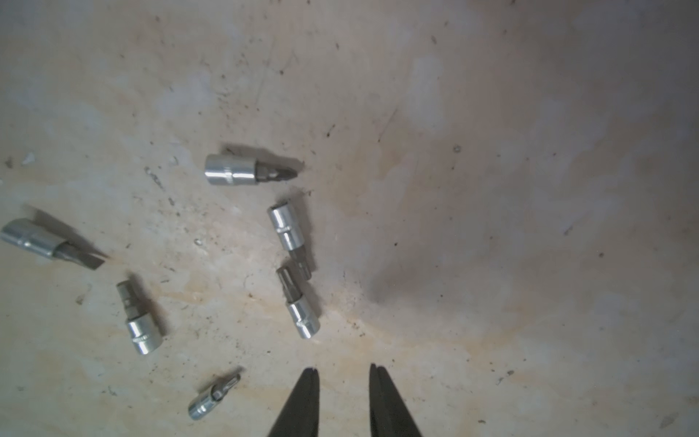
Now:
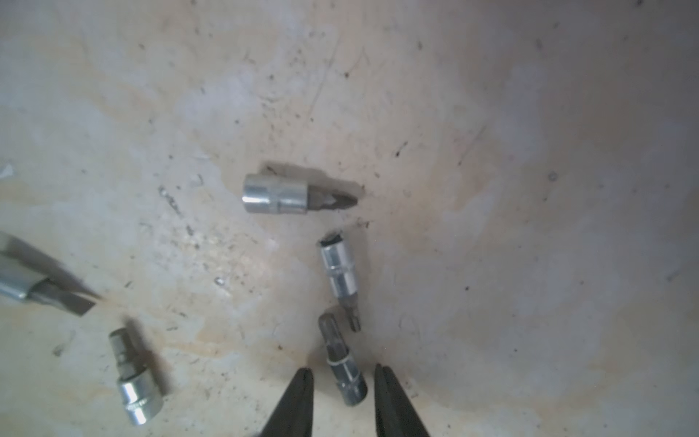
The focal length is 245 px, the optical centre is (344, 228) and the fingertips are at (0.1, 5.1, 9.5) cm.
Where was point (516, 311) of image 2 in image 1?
[438, 263]
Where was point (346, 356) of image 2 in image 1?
[299, 299]
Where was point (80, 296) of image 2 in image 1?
[93, 256]
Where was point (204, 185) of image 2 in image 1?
[179, 164]
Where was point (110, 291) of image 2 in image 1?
[114, 251]
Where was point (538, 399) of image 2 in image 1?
[466, 337]
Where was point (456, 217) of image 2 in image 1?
[380, 185]
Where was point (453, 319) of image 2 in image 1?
[387, 270]
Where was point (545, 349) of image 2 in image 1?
[467, 295]
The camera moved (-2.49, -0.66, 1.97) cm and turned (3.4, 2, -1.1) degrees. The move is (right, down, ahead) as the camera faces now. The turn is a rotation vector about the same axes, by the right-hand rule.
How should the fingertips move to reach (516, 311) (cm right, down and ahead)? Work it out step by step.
In image 1: (438, 263)
Lens distortion: small
With the camera's turn undone = (438, 263) rotated by (-3.4, -2, 1.1) degrees = (428, 279)
Shift in x = 428 - 516 = -88 px
Pixels from centre = 428 - 344 = 84 px
Depth = (focal length * move right - pixels from centre * move ahead) / shift = (245 * (-2.49) - 84 * 1.97) / (-88) = (-610.05 - 165.48) / (-88) = -775.53 / (-88) = 8.8 cm
Right of the camera ~ 6.2 cm
Down from the camera ~ 2.8 cm
From the fingertips = (right, down, depth) - fingertips = (6.2, 2.8, 8.8) - (0.1, 5.1, 9.5) = (6.1, -2.3, -0.7) cm
Between the fingers? no
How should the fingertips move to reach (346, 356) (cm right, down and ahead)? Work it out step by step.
In image 1: (299, 299)
Lens distortion: small
With the camera's turn undone = (299, 299) rotated by (-3.4, -2, 1.1) degrees = (288, 315)
Shift in x = 288 - 346 = -58 px
Pixels from centre = 288 - 344 = -56 px
Depth = (focal length * move right - pixels from centre * move ahead) / shift = (245 * (-2.49) - (-56) * 1.97) / (-58) = (-610.05 - (-110.32)) / (-58) = -499.73 / (-58) = 8.6 cm
Right of the camera ~ 0.1 cm
Down from the camera ~ 4.2 cm
From the fingertips = (right, down, depth) - fingertips = (0.1, 4.2, 8.6) - (0.1, 5.1, 9.5) = (0.0, -0.9, -0.9) cm
Between the fingers? maybe
